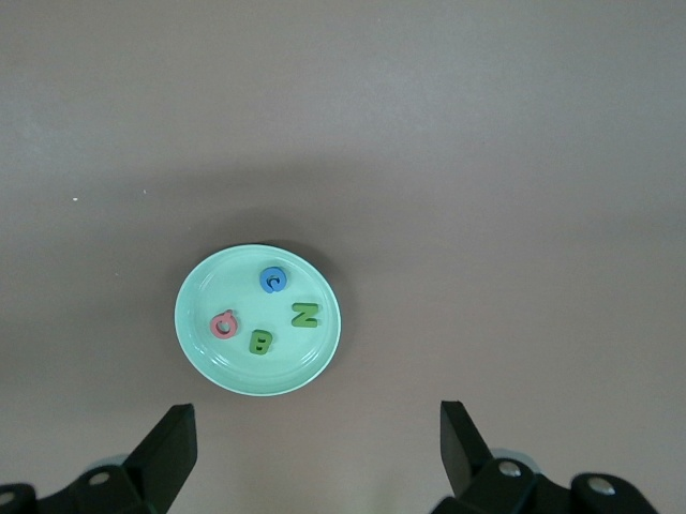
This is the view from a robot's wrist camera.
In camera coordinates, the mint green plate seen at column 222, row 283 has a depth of 0.503 metres.
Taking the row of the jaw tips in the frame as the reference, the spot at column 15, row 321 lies above it.
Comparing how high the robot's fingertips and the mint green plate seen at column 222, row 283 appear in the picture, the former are lower.
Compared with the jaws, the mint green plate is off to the left.
